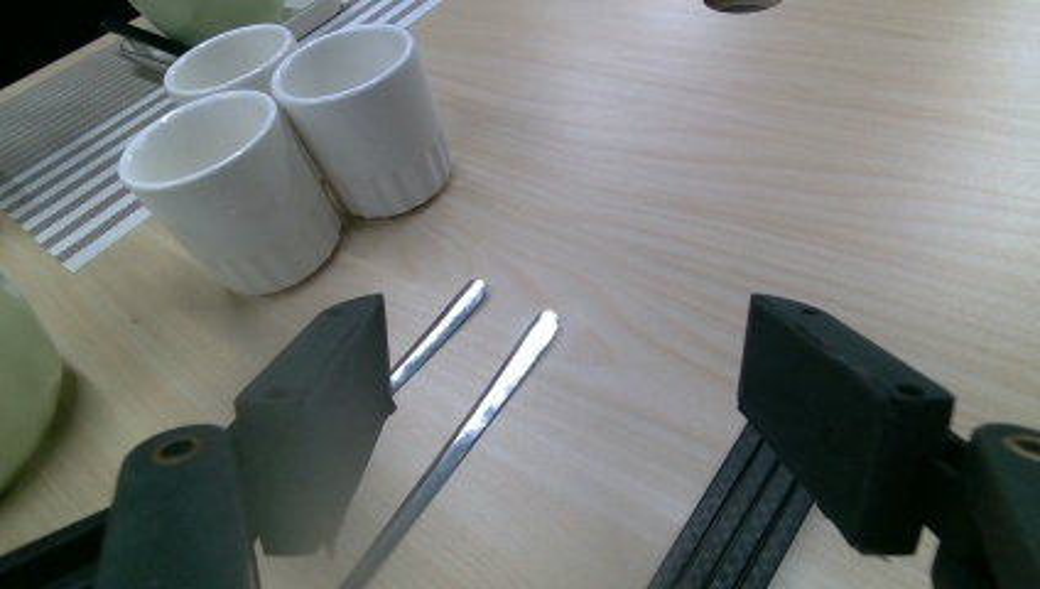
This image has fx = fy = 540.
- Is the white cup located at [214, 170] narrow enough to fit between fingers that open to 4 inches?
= Yes
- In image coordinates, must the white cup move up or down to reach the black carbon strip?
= down
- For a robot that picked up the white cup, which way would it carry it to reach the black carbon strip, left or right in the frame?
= right
